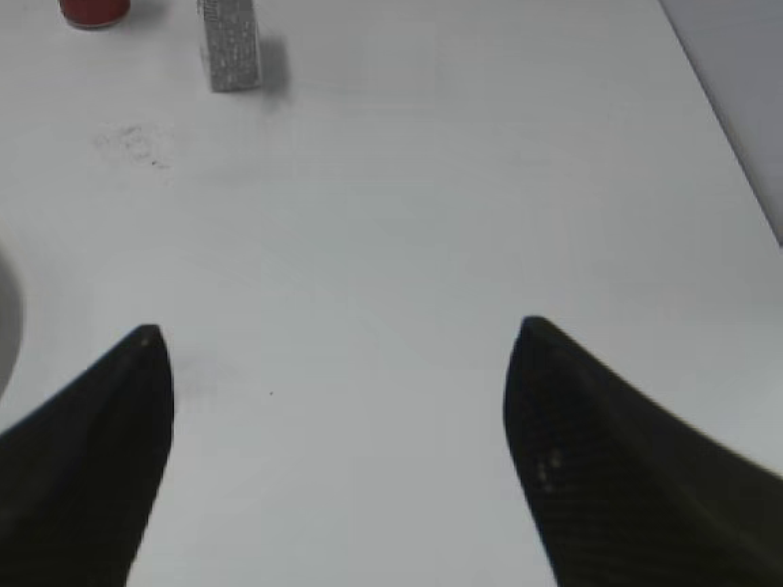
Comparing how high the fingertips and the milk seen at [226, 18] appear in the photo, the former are lower.
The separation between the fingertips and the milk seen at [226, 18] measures 0.42 m.
